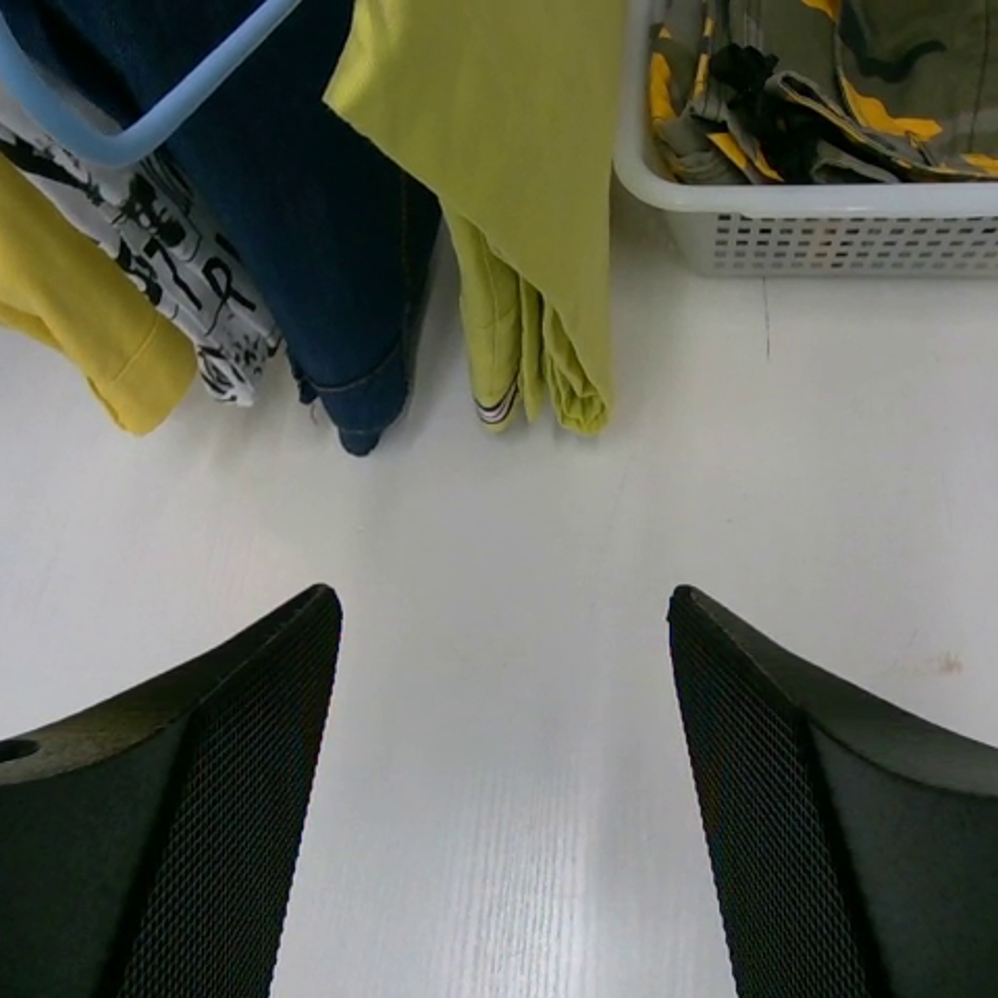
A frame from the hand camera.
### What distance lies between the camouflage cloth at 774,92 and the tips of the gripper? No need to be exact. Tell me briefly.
About 331 mm straight-line.

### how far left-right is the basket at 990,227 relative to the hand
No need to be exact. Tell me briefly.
Estimate: 236 mm right.

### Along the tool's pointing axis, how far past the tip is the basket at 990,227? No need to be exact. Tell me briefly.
273 mm along the approach axis.

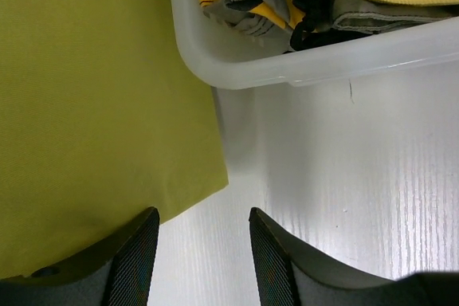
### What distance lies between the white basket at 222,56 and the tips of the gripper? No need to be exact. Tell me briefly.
About 89 mm straight-line.

